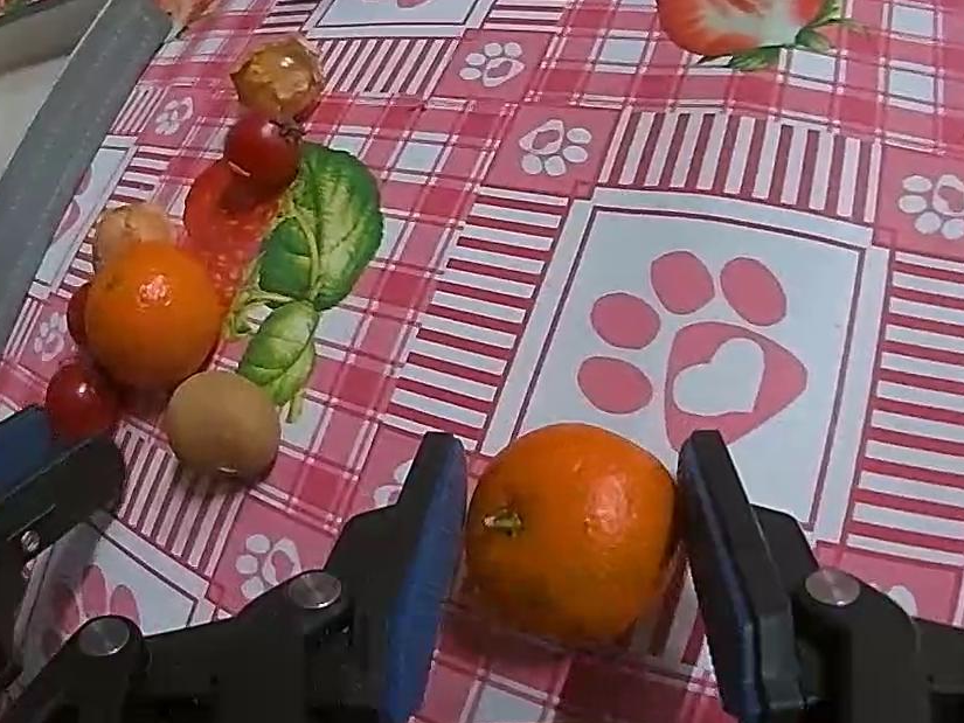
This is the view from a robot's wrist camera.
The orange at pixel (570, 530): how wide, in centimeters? approx. 3.3 cm
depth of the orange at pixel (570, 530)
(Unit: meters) approx. 0.098 m
